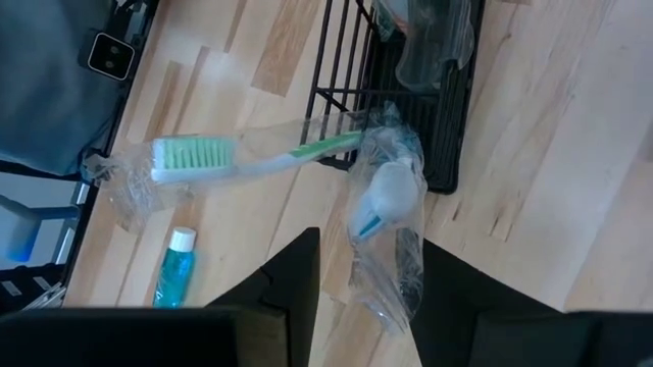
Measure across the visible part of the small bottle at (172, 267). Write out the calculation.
True span ~ 3.0 cm
Edge pixels: (162, 265), (191, 273)
Apparent span = sqrt((191 - 162)**2 + (273 - 265)**2) = 30 px
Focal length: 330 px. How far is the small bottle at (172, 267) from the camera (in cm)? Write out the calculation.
Depth = focal length * true span / apparent span = 330 * 3.0 / 30 = 33.0 cm
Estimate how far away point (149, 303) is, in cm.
37.5
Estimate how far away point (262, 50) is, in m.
0.333
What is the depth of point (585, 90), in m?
0.216
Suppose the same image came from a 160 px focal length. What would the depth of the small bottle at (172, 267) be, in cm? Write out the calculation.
Depth = focal length * true span / apparent span = 160 * 3.0 / 30 = 16.0 cm
